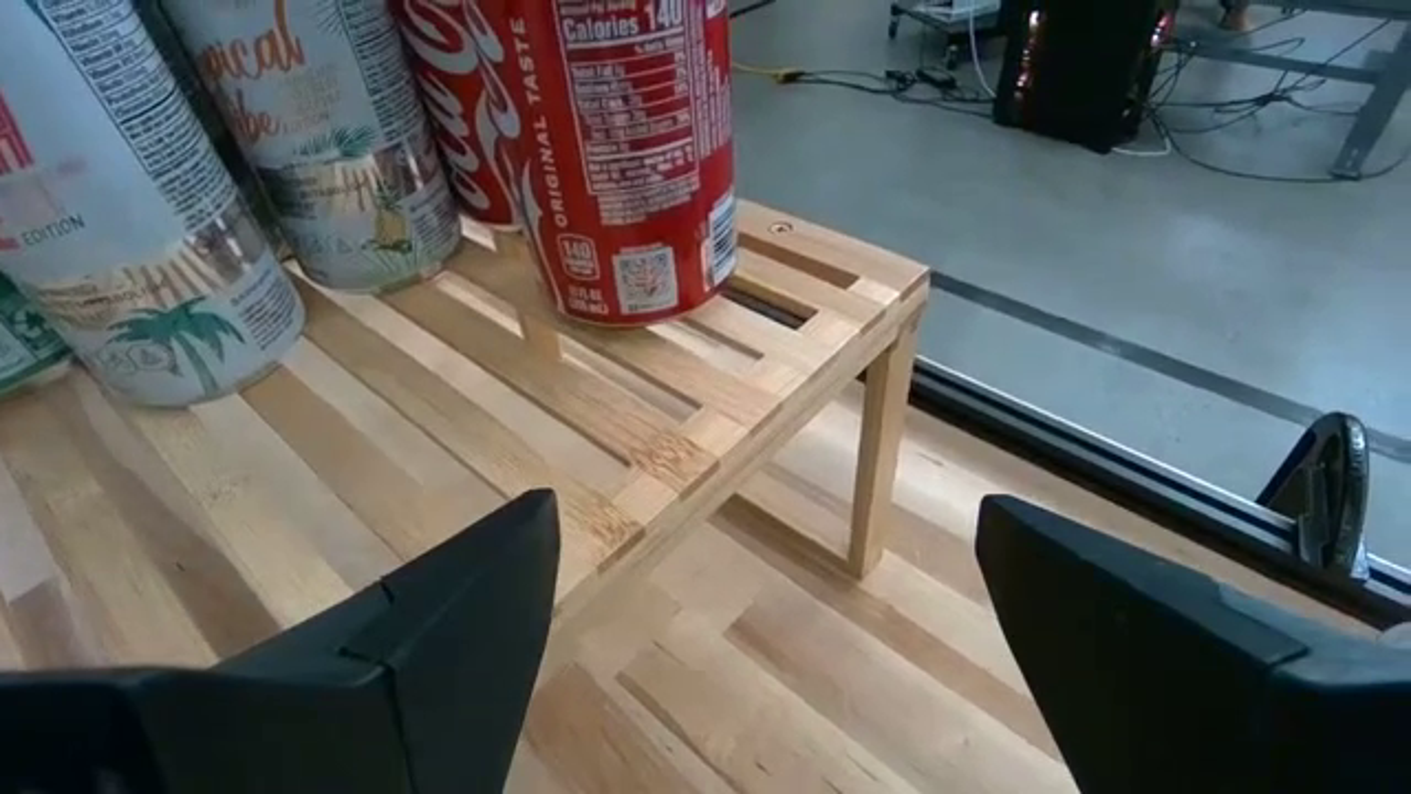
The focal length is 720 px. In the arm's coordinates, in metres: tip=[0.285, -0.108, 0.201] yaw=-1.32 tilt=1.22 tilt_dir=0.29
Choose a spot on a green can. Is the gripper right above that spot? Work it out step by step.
Green can: pixel (36, 356)
Spot straight below the gripper: (794, 678)
Error right in the picture ≈ -0.215 m
Error up in the picture ≈ 0.093 m
Picture right, in the arm's axes = (cos(yaw), sin(yaw)) = (cos(-1.32), sin(-1.32)) = (0.248, -0.969)
Picture up, in the arm's axes = (-sin(yaw), cos(yaw)) = (0.969, 0.248)
Move = error right · picture right + error up · picture up = -0.215 · (0.248, -0.969) + 0.093 · (0.969, 0.248) = (0.037, 0.231) m
Goal = tip + move = (0.285, -0.108) + (0.037, 0.231) = (0.322, 0.123) m
Length of the move = √(0.037² + 0.231²) = 0.234 m
Lined up (within 0.02 m)? 0.234 ≥ 0.02, so no
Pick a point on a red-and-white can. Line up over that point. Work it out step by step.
Red-and-white can: pixel (614, 73)
Spot straight below the gripper: (794, 678)
Error right in the picture ≈ -0.033 m
Error up in the picture ≈ 0.102 m
Picture right, in the arm's axes = (cos(yaw), sin(yaw)) = (cos(-1.32), sin(-1.32)) = (0.248, -0.969)
Picture up, in the arm's axes = (-sin(yaw), cos(yaw)) = (0.969, 0.248)
Move = error right · picture right + error up · picture up = -0.033 · (0.248, -0.969) + 0.102 · (0.969, 0.248) = (0.091, 0.057) m
Goal = tip + move = (0.285, -0.108) + (0.091, 0.057) = (0.376, -0.051) m
Length of the move = √(0.091² + 0.057²) = 0.107 m
Lined up to begin with (within 0.02 m)? 0.107 ≥ 0.02, so no
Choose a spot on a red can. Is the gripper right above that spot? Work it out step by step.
Red can: pixel (444, 84)
Spot straight below the gripper: (794, 678)
Error right in the picture ≈ -0.098 m
Error up in the picture ≈ 0.168 m
Picture right, in the arm's axes = (cos(yaw), sin(yaw)) = (cos(-1.32), sin(-1.32)) = (0.248, -0.969)
Picture up, in the arm's axes = (-sin(yaw), cos(yaw)) = (0.969, 0.248)
Move = error right · picture right + error up · picture up = -0.098 · (0.248, -0.969) + 0.168 · (0.969, 0.248) = (0.138, 0.137) m
Goal = tip + move = (0.285, -0.108) + (0.138, 0.137) = (0.423, 0.029) m
Length of the move = √(0.138² + 0.137²) = 0.194 m
Lined up (within 0.02 m)? 0.194 ≥ 0.02, so no
